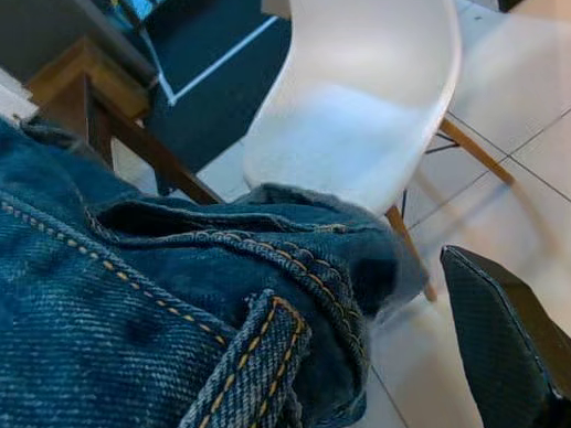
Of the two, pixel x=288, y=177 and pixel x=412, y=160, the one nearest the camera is pixel x=412, y=160.
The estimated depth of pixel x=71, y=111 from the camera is 825 millimeters.
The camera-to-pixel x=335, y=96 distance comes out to 905 millimeters.
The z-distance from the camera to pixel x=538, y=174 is 1004 millimeters.
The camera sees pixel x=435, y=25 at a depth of 735 millimeters.
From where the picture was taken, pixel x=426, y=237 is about 1063 millimeters away.
